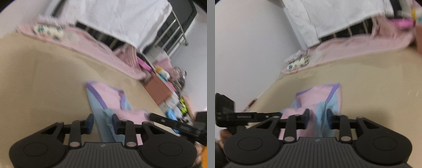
Q1. Which is farther away in this picture, the point at (76, 14) or the pink-and-blue garment at pixel (107, 103)?
A1. The point at (76, 14), I'd say.

Q2. camera to the point at (29, 113) distance pls
A2. Looks like 11.4 centimeters.

Q3. I'd like to know which is nearer the camera: the point at (55, 30) or the point at (38, 87).
A3. Should be the point at (38, 87).

Q4. Compute the depth of the point at (105, 131) in camera coordinates.
A4. 16.1 centimeters or so.

Q5. What's the distance to the point at (128, 103) from the camera position?
A5. 30.6 centimeters from the camera.

Q6. Where along the depth axis is the point at (70, 106), counting from the camera?
A6. It's about 17.5 centimeters away.

